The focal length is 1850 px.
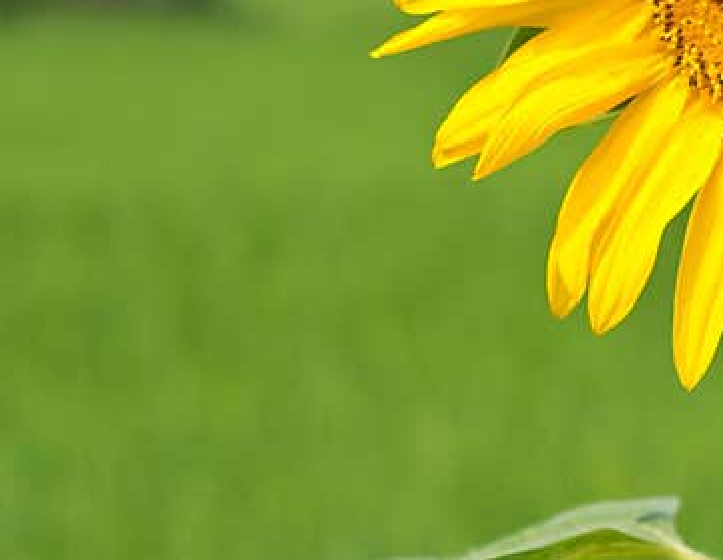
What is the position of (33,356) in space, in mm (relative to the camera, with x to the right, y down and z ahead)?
(-961, 221, 5586)

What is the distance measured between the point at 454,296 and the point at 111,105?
26.2 feet

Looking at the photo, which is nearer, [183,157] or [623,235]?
[623,235]

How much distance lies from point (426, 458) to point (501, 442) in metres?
0.24

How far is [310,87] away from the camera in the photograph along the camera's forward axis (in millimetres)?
15327

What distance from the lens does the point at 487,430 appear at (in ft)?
14.3

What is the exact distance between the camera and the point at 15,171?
10270 mm

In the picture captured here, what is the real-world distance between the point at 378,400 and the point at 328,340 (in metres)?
0.79

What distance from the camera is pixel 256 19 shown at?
24509 millimetres

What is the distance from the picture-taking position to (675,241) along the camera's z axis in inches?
214

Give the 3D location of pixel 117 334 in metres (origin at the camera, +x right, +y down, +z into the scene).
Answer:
(-0.75, 0.16, 5.82)

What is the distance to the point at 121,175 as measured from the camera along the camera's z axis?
32.7ft

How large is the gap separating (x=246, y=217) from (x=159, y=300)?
1962 millimetres

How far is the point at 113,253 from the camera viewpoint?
7.39 meters

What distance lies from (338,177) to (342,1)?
2032 cm

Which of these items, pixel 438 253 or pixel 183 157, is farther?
pixel 183 157

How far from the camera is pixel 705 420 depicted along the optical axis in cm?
451

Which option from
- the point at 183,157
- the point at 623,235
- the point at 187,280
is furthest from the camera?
the point at 183,157

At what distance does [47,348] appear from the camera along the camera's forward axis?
5.69 metres

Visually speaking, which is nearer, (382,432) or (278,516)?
(278,516)

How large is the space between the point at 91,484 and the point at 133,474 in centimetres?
13

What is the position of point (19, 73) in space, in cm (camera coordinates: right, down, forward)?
(-309, -188, 1703)

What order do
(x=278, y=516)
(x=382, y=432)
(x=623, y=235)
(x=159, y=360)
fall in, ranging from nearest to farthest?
(x=623, y=235) < (x=278, y=516) < (x=382, y=432) < (x=159, y=360)
